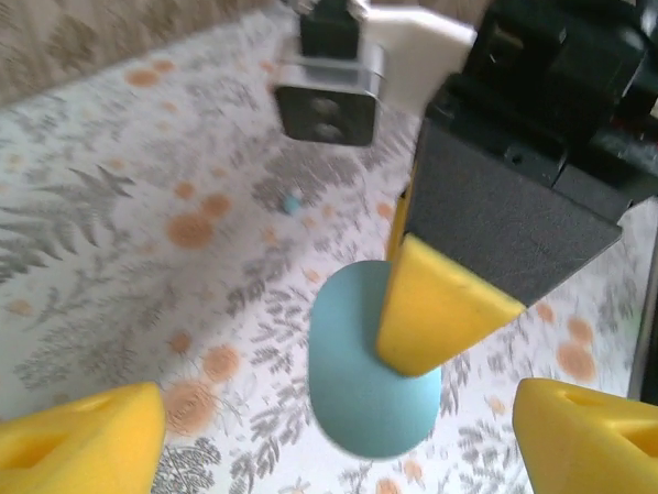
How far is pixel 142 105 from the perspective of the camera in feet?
1.731

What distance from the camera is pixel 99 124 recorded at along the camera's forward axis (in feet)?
1.617

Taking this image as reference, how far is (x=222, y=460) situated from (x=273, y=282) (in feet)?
0.519

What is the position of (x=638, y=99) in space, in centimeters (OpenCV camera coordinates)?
(8.3, -3.9, 11.3)

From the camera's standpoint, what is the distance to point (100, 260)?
38.7cm

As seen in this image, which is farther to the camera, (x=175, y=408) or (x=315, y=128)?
(x=175, y=408)

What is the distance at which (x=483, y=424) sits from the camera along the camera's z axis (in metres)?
0.360

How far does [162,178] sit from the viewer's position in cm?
46.0

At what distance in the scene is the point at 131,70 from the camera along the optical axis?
1.855 feet

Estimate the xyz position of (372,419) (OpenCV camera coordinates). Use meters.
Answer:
(0.012, 0.050, 0.123)

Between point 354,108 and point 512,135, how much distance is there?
62 mm

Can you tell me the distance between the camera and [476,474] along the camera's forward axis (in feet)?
1.097

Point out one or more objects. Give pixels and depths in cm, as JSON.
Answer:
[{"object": "teal-blue oval charging case", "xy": [360, 387], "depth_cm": 12.5}]

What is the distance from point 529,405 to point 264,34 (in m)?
0.725

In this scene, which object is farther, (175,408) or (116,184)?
(116,184)

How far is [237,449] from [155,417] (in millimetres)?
251

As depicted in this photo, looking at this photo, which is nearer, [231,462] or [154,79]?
[231,462]

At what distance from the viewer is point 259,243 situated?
1.418 ft
